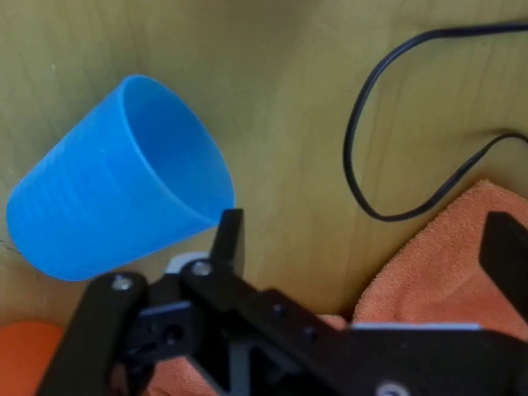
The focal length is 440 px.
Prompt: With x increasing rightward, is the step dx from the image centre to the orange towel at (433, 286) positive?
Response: Yes.

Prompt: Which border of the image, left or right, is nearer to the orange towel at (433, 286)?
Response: Right.

